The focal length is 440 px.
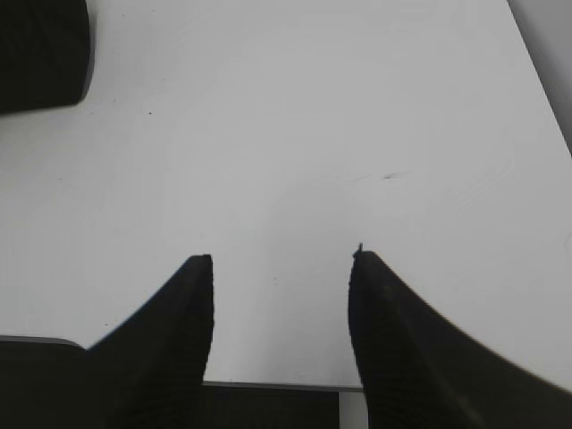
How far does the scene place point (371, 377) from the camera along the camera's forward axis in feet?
0.333

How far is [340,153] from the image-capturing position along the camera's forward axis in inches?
16.88

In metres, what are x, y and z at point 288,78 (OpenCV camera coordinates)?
(0.000, -0.133, 0.484)

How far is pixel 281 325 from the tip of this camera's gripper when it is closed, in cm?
22.6

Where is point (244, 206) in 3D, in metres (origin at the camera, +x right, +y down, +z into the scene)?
(-0.039, 0.008, 0.393)

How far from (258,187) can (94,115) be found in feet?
0.623

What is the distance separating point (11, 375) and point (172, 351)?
304mm

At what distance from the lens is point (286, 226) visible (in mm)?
383

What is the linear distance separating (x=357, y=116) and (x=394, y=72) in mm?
82

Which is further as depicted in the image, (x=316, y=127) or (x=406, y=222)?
(x=316, y=127)

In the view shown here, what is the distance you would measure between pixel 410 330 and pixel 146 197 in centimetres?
35.0

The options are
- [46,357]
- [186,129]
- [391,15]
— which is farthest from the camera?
[391,15]

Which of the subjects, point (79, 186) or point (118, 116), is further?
point (118, 116)

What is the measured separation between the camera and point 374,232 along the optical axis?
1.251 feet

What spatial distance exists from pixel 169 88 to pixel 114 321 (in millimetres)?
251

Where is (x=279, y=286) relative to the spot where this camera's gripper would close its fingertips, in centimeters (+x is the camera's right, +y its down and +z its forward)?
(-0.6, 4.6, 23.2)

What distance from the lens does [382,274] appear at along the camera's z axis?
0.339 feet

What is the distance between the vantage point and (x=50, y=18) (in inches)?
16.73

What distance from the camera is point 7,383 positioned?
30.7 centimetres

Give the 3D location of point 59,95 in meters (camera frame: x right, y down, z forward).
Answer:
(-0.231, -0.104, 0.448)

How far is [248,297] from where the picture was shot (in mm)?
347

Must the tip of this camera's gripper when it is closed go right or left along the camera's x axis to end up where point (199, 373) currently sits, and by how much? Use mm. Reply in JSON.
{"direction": "left", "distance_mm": 20}

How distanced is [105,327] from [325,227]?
0.628ft

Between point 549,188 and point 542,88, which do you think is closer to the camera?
point 549,188

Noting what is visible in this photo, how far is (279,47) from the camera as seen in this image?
51.2 cm

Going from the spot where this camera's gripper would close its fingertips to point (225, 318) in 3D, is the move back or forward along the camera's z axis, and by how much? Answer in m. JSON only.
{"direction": "forward", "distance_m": 0.217}

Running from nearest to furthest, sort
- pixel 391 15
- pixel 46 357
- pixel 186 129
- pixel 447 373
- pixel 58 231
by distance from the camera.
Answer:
pixel 447 373 → pixel 46 357 → pixel 58 231 → pixel 186 129 → pixel 391 15
